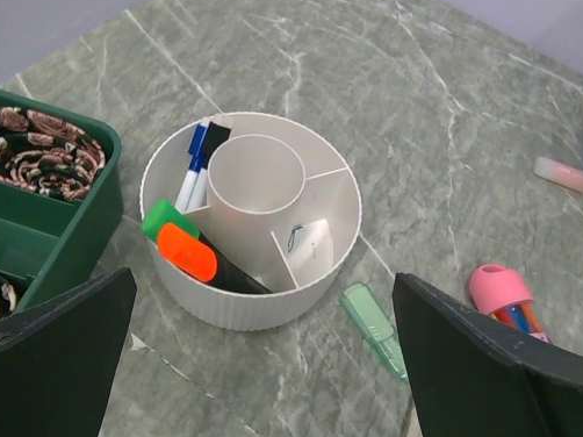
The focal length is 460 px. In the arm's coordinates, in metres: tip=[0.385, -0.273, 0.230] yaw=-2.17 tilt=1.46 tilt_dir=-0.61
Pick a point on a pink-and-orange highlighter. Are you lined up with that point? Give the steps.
Pink-and-orange highlighter: at (499, 293)
Going straight down, the gripper lands at: (238, 412)
Gap right in the image ≈ 0.199 m
Gap up in the image ≈ 0.088 m
Image right, in the arm's axes = (cos(yaw), sin(yaw)) = (cos(-2.17), sin(-2.17)) = (-0.564, -0.826)
Image up, in the arm's axes = (-sin(yaw), cos(yaw)) = (0.826, -0.564)
Move = gap right · image right + gap up · image up = 0.199 · (-0.564, -0.826) + 0.088 · (0.826, -0.564) = (-0.040, -0.214) m
Target = tip + move = (0.385, -0.273) + (-0.040, -0.214) = (0.345, -0.487) m
Distance to move = √((-0.040)² + (-0.214)²) = 0.218 m
Lined up (within 0.02 m)? 0.218 ≥ 0.02, so no
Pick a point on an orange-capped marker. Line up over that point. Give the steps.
Orange-capped marker: at (180, 248)
Going straight down, the gripper lands at: (238, 412)
Gap right in the image ≈ -0.040 m
Gap up in the image ≈ 0.061 m
Image right, in the arm's axes = (cos(yaw), sin(yaw)) = (cos(-2.17), sin(-2.17)) = (-0.564, -0.826)
Image up, in the arm's axes = (-sin(yaw), cos(yaw)) = (0.826, -0.564)
Move = gap right · image right + gap up · image up = -0.040 · (-0.564, -0.826) + 0.061 · (0.826, -0.564) = (0.073, -0.001) m
Target = tip + move = (0.385, -0.273) + (0.073, -0.001) = (0.458, -0.274) m
Distance to move = √(0.073² + (-0.001)²) = 0.073 m
Lined up before the move (within 0.02 m)? 0.073 ≥ 0.02, so no
